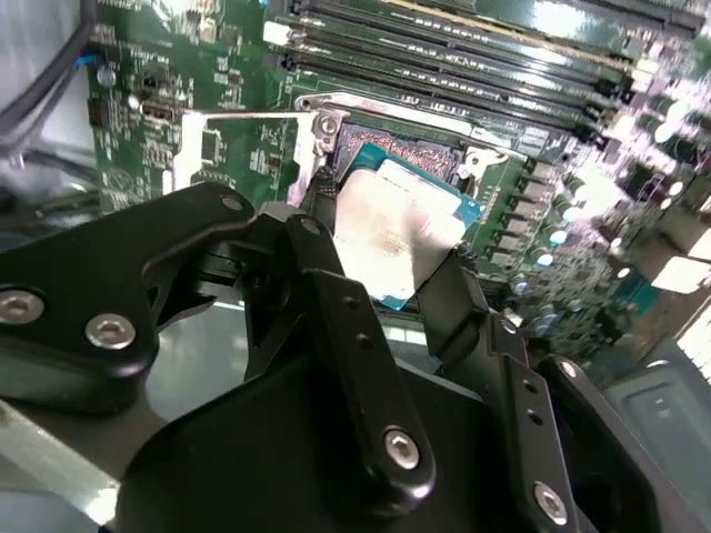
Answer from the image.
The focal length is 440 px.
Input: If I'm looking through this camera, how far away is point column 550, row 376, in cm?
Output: about 10.9 cm
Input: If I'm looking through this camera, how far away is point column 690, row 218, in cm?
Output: about 21.0 cm
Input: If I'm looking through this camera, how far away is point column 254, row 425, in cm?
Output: about 6.3 cm
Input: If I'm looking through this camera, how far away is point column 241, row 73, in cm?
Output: about 19.1 cm
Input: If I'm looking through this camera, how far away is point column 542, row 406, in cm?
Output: about 8.7 cm
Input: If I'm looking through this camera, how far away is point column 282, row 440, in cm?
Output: about 6.3 cm
